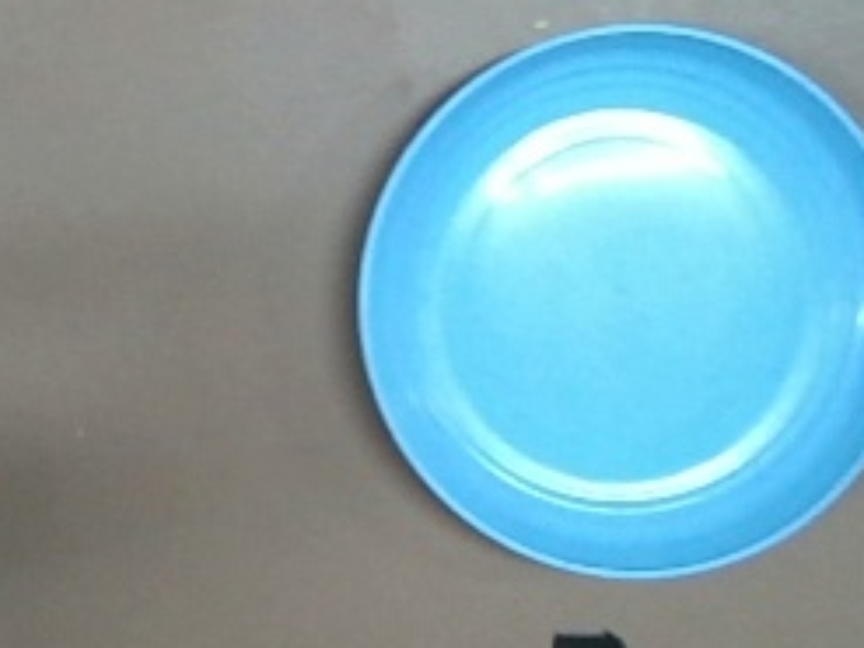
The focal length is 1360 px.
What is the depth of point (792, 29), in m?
0.500
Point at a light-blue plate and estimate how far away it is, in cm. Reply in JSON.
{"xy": [641, 264], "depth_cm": 49.7}
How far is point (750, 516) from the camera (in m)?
0.487
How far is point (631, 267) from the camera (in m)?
0.497
